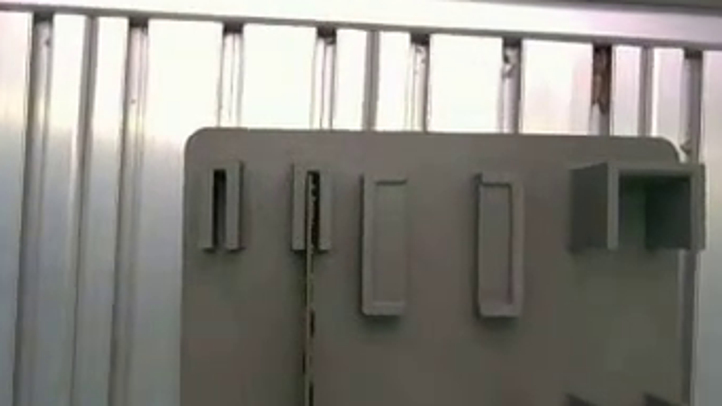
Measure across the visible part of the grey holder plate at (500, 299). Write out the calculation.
Actual size ≈ 20.7 cm
Edge pixels: (183, 389), (684, 398)
Size in the image = sqrt((684 - 183)^2 + (398 - 389)^2) = 501 px
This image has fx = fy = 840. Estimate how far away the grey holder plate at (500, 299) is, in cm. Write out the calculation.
Distance from the camera = focal length * actual size / size in the image = 840 * 20.7 / 501 = 34.7 cm
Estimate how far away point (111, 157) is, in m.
0.348
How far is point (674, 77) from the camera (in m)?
0.357
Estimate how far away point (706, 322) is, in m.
0.354
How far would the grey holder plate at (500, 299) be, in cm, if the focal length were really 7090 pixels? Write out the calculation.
Distance from the camera = focal length * actual size / size in the image = 7090 * 20.7 / 501 = 292.9 cm
